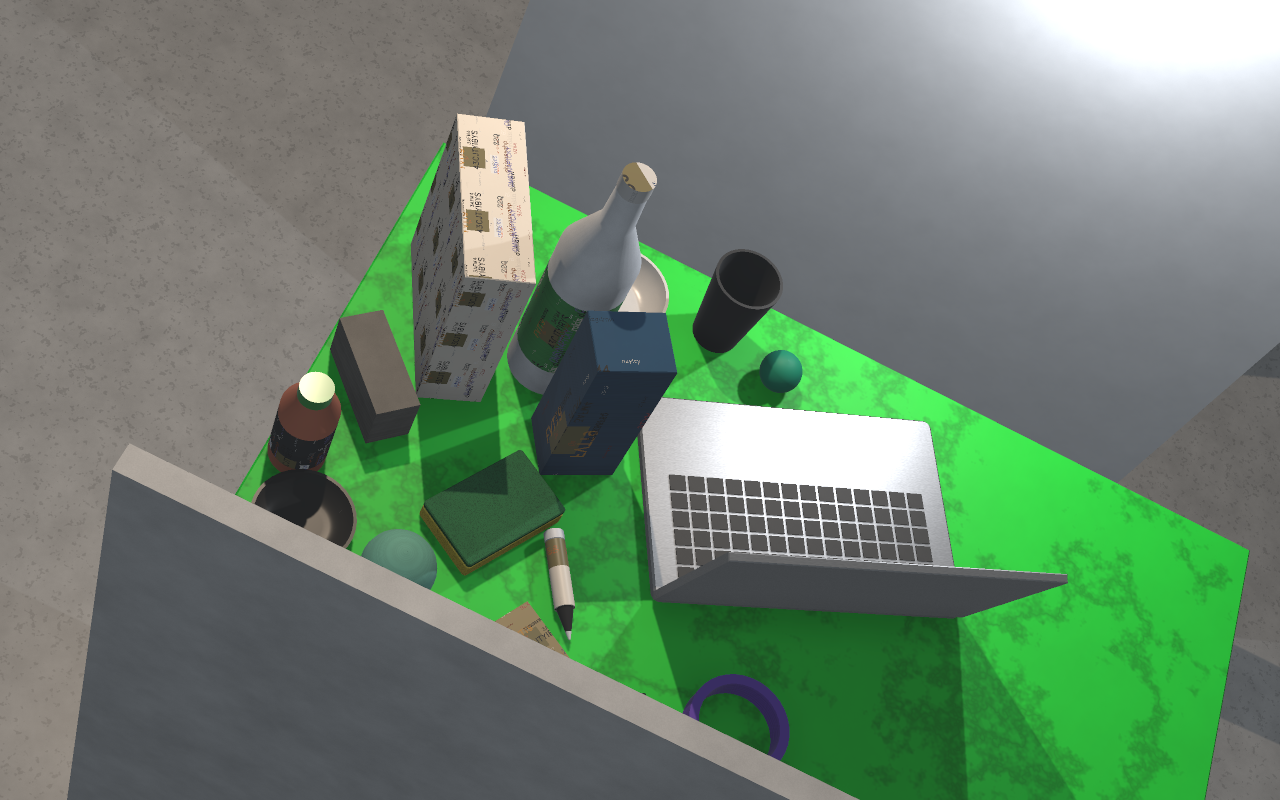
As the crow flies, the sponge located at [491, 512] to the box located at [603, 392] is 0.16 m.
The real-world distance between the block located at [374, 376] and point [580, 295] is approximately 0.20 m.
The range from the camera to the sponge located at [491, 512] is 1.61 m.
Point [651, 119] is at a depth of 2.19 m.
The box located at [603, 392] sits 1.55 m from the camera.
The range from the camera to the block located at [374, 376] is 1.61 m.
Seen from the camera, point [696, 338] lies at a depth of 1.80 m.
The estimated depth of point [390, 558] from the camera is 1.52 m.
